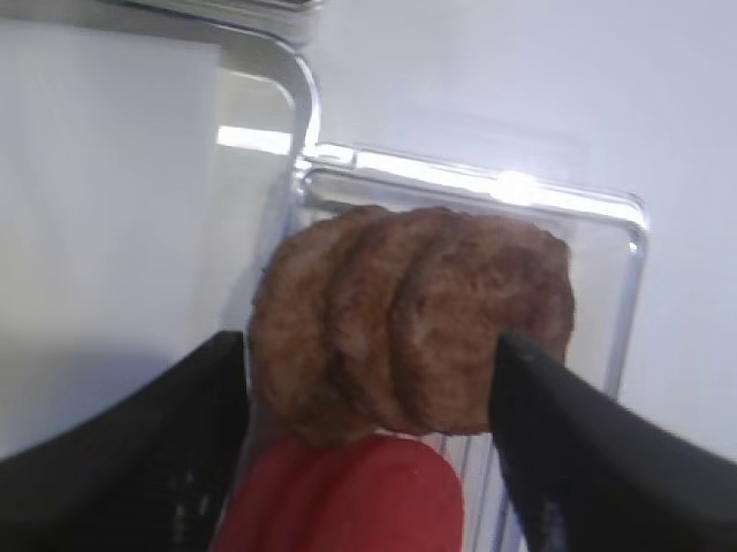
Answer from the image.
[request] right shift needed to reach the patty seen at (495, 276)?
[A] No
[B] Yes
[reply] [B] Yes
[request] Compute the distance from the fingertips to the slice seen at (364, 286).
[A] 11 centimeters
[B] 5 centimeters
[C] 7 centimeters
[D] 3 centimeters
[reply] [C] 7 centimeters
[request] What is the forward (approach-axis) distance from the jaw tips to the patty seen at (495, 276)?
[A] 6 centimeters
[B] 9 centimeters
[C] 4 centimeters
[D] 3 centimeters
[reply] [B] 9 centimeters
